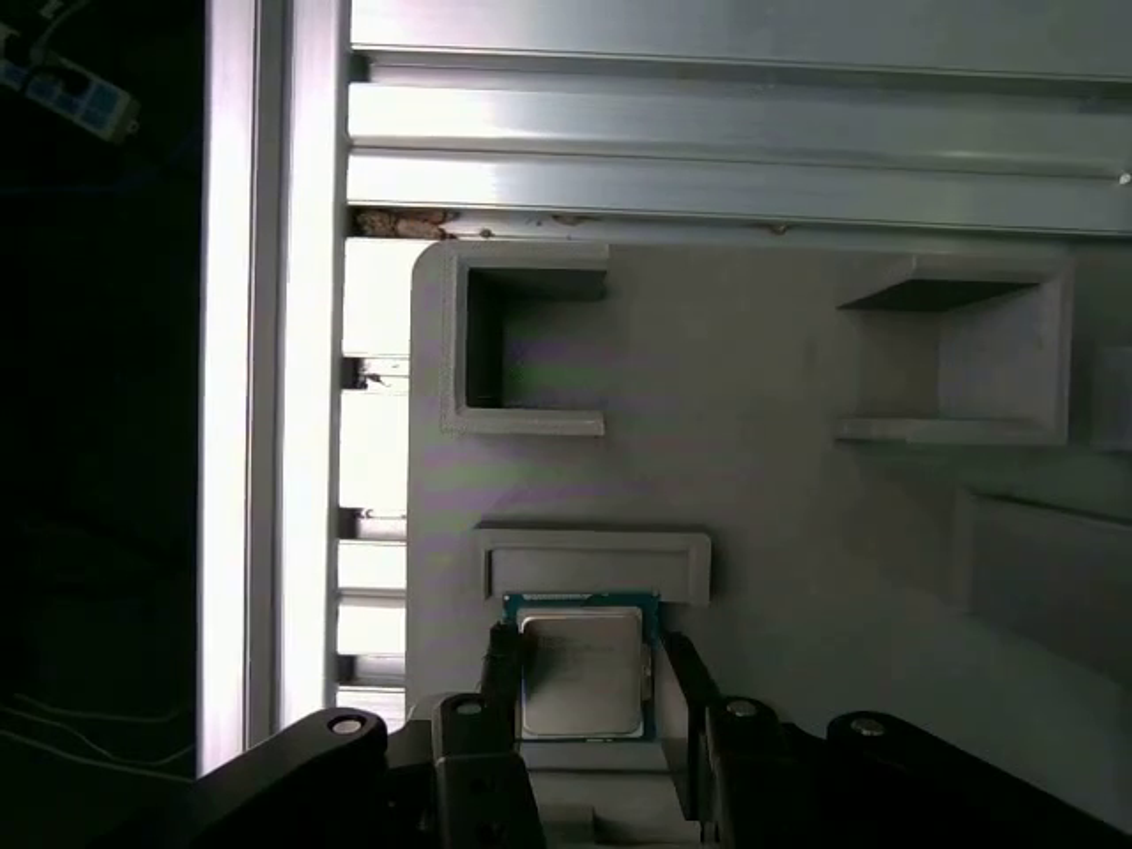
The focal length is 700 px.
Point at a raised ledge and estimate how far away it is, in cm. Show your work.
Position in the image: (595, 563)
Edges: (477, 561), (710, 570)
Size in the image = √((710 - 477)² + (570 - 561)²) = 233 px
Real size ≈ 5.6 cm
Depth = focal length · real size / size in the image = 700 · 5.6 / 233 = 16.8 cm
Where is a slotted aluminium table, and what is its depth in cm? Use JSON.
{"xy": [708, 126], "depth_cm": 18.2}
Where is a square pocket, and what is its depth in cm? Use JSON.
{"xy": [533, 344], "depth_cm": 17.7}
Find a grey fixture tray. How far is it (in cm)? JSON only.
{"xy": [780, 529], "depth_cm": 17.9}
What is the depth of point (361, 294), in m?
0.184
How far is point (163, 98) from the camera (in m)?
0.992
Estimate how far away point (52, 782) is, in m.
1.051
